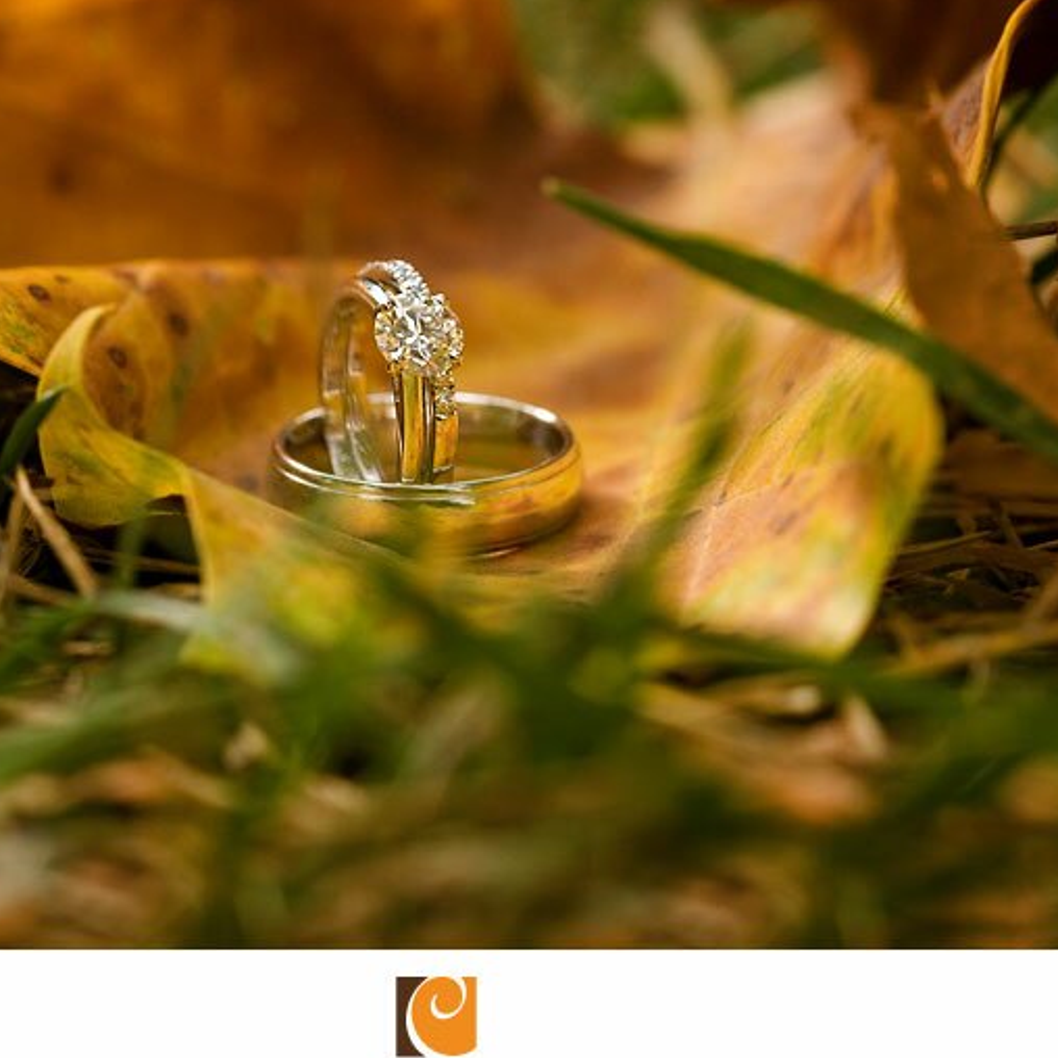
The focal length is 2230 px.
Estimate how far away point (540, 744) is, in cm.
12.6
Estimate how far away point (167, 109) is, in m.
0.213
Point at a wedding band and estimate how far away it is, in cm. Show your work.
Position in the image: (461, 507)
Edge pixels: (273, 486), (577, 473)
Span in the image = sqrt((577 - 273)**2 + (486 - 473)**2) = 304 px
Physical span ~ 2.3 cm
Depth = focal length * physical span / span in the image = 2230 * 2.3 / 304 = 16.9 cm
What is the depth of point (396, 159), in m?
0.232
